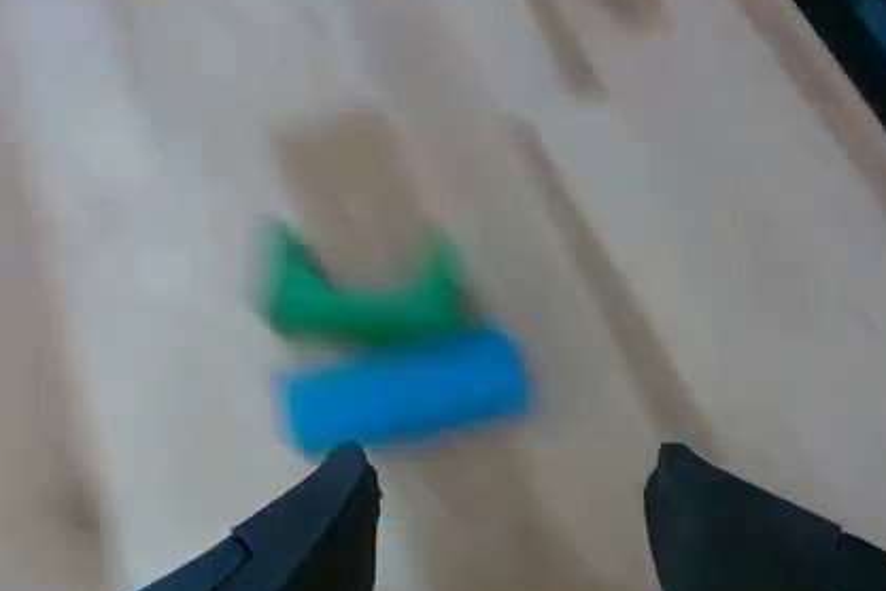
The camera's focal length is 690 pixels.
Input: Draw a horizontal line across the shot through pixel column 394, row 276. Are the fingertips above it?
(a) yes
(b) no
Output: b
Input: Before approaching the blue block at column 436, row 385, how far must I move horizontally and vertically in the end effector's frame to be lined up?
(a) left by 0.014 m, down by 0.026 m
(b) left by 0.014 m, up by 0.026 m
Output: a
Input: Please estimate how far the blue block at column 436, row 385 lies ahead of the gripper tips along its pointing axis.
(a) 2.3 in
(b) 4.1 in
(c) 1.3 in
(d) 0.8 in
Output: b
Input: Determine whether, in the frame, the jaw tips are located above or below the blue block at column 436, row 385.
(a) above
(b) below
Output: b
